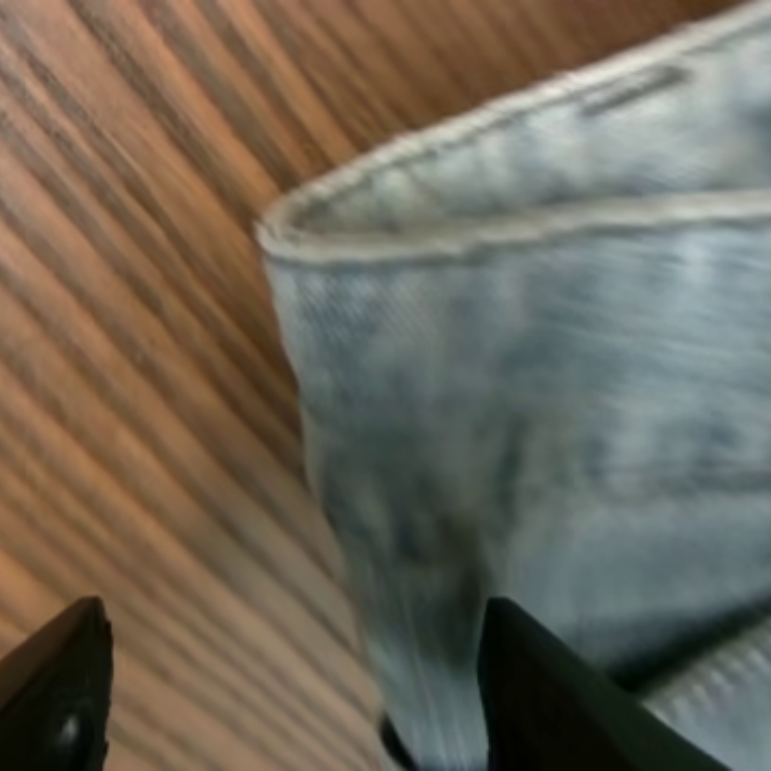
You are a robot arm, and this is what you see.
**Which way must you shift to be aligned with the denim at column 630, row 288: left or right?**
Right

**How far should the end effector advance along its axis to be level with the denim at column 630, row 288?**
0.5 in

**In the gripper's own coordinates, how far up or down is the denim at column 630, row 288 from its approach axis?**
Up: 1.8 in

